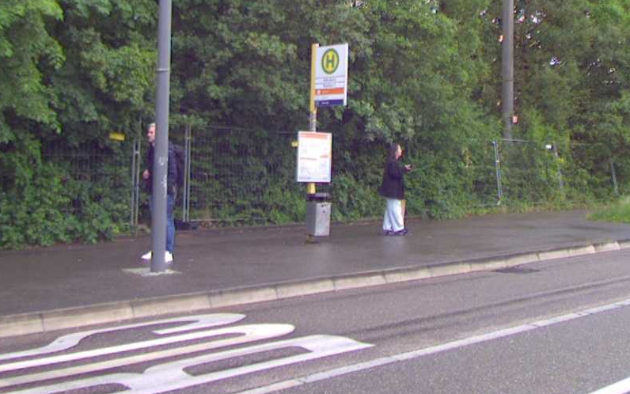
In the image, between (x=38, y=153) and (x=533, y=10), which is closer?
(x=38, y=153)

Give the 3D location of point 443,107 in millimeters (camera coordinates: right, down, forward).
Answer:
(3083, -2088, 19111)

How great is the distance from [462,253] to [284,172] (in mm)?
5697

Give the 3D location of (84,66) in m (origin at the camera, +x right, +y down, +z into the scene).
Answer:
(-3.82, -2.07, 12.72)

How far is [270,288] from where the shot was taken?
31.0 feet

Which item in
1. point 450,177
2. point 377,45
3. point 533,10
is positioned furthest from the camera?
point 533,10

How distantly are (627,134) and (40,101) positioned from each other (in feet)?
70.7

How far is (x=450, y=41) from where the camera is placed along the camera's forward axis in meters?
21.7

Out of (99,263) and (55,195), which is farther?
(55,195)

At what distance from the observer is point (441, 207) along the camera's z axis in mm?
19782

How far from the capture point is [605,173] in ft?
87.1

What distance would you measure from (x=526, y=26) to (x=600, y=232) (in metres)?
11.6

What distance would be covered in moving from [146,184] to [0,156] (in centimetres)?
293

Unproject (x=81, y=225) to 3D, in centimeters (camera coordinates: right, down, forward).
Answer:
(-391, 46, 1299)

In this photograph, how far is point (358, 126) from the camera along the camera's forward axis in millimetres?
18438

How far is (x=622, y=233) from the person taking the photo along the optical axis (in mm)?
16310

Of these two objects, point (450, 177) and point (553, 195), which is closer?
point (450, 177)

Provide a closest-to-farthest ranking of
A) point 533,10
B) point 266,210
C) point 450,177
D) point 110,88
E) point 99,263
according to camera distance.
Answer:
point 99,263 < point 110,88 < point 266,210 < point 450,177 < point 533,10

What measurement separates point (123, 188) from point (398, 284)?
228 inches

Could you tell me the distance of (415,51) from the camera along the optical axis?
61.7 feet

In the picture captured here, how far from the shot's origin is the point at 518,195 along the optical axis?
22737mm

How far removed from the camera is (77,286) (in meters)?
8.62

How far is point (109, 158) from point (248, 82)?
2869 mm
